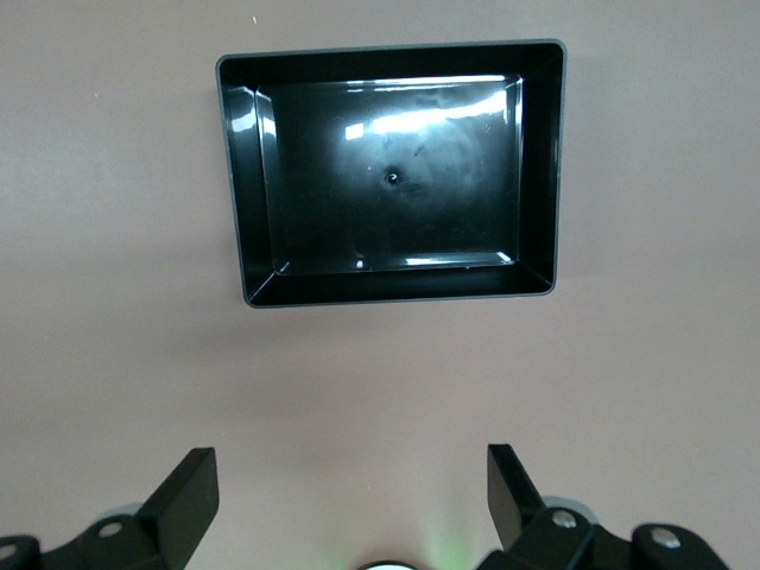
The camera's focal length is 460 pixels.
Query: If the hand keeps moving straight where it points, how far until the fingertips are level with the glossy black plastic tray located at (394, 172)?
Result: Roughly 39.0cm.
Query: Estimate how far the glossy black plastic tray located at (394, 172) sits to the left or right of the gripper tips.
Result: 2.8cm to the right.
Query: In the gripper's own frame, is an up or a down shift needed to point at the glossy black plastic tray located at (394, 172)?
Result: Up.
